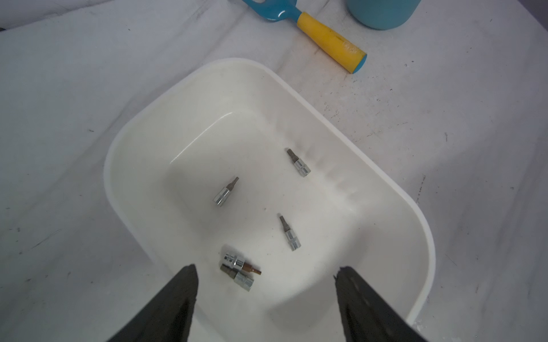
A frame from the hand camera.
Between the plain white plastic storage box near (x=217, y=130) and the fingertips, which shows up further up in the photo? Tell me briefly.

The plain white plastic storage box near (x=217, y=130) is further up in the photo.

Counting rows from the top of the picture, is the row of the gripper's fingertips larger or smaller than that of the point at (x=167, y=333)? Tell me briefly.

The row number is smaller for the gripper's fingertips.

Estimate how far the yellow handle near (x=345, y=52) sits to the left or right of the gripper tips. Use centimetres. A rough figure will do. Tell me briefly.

Approximately 10 cm right.

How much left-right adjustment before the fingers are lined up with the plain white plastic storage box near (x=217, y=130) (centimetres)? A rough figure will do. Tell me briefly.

From here, 6 cm left.

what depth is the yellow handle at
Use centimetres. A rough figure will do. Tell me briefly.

24 cm from the camera.

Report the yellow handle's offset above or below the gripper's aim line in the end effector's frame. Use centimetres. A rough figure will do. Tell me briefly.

Estimate: 10 cm up.

